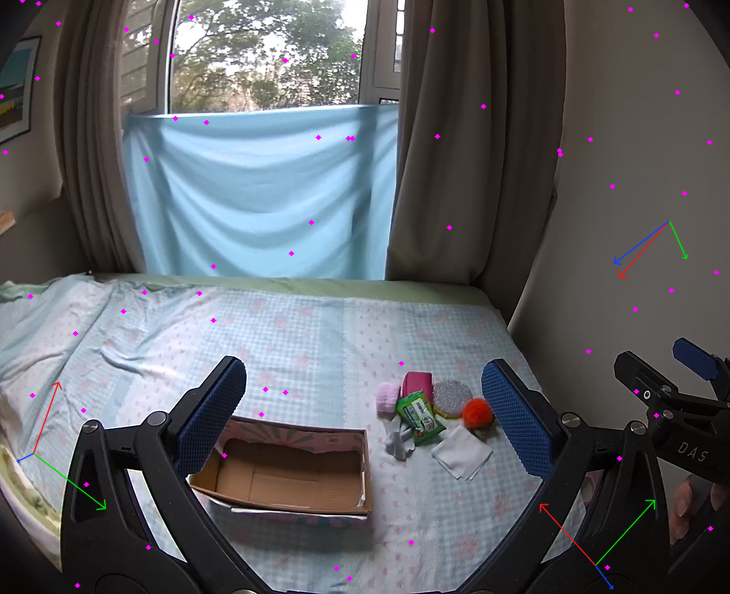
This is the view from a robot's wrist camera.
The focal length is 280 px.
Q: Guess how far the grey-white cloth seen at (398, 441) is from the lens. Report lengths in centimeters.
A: ~52.1cm
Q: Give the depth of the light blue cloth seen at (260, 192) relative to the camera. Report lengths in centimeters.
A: ~106.8cm
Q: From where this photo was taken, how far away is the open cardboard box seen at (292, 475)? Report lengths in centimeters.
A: ~45.6cm
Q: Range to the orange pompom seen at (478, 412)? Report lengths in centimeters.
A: ~55.2cm
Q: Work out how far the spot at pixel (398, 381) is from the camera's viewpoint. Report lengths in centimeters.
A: ~69.1cm
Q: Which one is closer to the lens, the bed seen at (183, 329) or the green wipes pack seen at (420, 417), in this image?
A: The green wipes pack
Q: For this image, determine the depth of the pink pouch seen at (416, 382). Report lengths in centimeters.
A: ~64.5cm
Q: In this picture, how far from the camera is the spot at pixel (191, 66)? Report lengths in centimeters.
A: ~76.4cm
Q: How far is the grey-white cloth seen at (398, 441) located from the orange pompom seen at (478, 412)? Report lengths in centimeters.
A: ~19.3cm
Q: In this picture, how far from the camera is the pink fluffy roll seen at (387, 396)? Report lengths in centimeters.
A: ~60.8cm
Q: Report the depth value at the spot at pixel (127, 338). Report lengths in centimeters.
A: ~67.7cm
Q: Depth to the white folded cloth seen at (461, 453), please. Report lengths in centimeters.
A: ~51.2cm
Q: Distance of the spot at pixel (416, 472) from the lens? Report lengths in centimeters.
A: ~48.3cm
